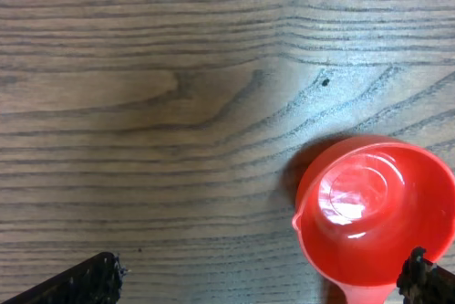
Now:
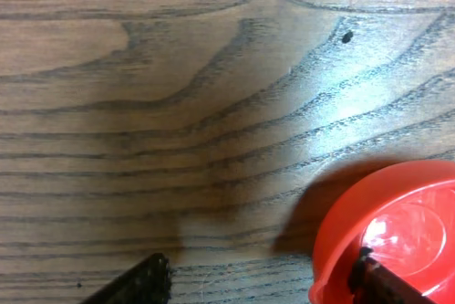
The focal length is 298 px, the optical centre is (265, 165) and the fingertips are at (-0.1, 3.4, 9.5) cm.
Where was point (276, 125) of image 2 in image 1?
[277, 141]
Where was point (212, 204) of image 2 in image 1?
[233, 194]
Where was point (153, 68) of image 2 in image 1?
[194, 102]
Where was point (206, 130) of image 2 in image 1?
[229, 144]
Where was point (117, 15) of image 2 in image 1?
[171, 68]
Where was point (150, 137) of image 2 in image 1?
[191, 148]
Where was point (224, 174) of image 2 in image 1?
[241, 173]
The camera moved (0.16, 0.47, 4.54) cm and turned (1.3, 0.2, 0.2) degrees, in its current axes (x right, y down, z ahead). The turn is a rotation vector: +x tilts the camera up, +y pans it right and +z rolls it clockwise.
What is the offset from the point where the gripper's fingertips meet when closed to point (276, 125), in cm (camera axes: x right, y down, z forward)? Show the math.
Match in image 1: (277, 141)
Lens distortion: small
Corrected for the turn = (277, 141) rotated by (-1.3, -0.2, -0.2) degrees = (276, 148)
Shift in y = 148 - 125 = 23 px
Pixels from centre = 148 - 165 = -17 px
Depth = (focal length * move down - pixels from centre * move ahead) / shift = (298 * 0.47 - (-17) * 4.54) / 23 = (140.06 - (-77.18)) / 23 = 217.24 / 23 = 9.4 cm
Right of the camera = (x - centre x) * depth / focal length = (276 - 265) * 9.4 / 298 = 0.3 cm
Down from the camera = (y - centre y) * depth / focal length = (125 - 165) * 9.4 / 298 = -1.3 cm
From the fingertips = (right, down, depth) - fingertips = (0.3, -1.3, 9.4) - (-0.1, 3.4, 9.5) = (0.4, -4.7, -0.1) cm
Between the fingers? no
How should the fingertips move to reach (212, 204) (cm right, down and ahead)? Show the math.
Match in image 1: (233, 194)
Lens distortion: small
Corrected for the turn = (233, 194) rotated by (-1.3, -0.2, -0.2) degrees = (232, 201)
Shift in x = 232 - 212 = 20 px
Pixels from centre = 232 - 265 = -33 px
Depth = (focal length * move right - pixels from centre * move ahead) / shift = (298 * 0.16 - (-33) * 4.54) / 20 = (47.68 - (-149.82)) / 20 = 197.5 / 20 = 9.9 cm
Right of the camera = (x - centre x) * depth / focal length = (212 - 265) * 9.9 / 298 = -1.8 cm
Down from the camera = (y - centre y) * depth / focal length = (204 - 165) * 9.9 / 298 = 1.3 cm
From the fingertips = (right, down, depth) - fingertips = (-1.8, 1.3, 9.9) - (-0.1, 3.4, 9.5) = (-1.7, -2.1, 0.4) cm
Between the fingers? maybe
